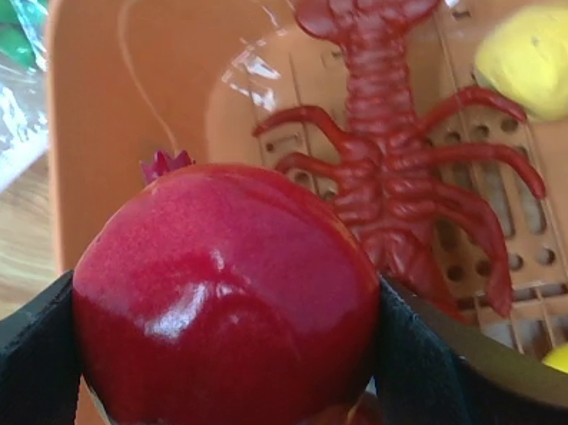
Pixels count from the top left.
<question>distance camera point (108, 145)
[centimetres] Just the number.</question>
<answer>27.8</answer>
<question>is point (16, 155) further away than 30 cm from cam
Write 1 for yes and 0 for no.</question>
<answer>1</answer>
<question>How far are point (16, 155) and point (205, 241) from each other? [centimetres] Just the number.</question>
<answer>37.3</answer>
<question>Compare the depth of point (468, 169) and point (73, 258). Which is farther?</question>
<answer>point (468, 169)</answer>
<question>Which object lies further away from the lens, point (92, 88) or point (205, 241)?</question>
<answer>point (92, 88)</answer>
